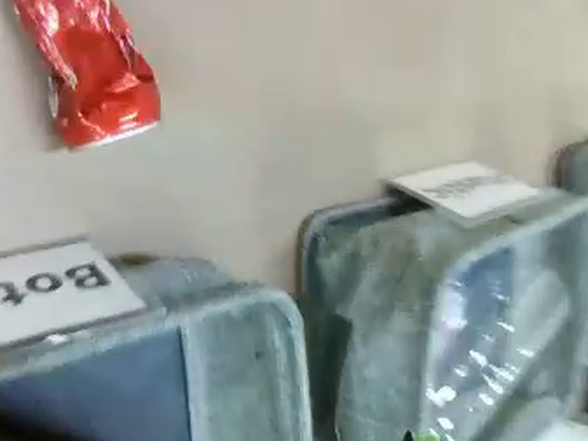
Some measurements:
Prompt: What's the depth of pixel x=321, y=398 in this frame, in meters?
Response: Depth: 0.434m.

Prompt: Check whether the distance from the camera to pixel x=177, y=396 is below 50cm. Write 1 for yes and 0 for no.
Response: 1

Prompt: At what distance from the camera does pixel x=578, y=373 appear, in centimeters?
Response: Around 57.6cm.

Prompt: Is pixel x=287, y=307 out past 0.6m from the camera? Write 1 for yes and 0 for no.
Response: 0

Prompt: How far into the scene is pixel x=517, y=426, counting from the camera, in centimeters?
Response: Estimated at 55.0cm.

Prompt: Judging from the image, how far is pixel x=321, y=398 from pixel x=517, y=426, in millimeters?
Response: Straight line: 234mm.

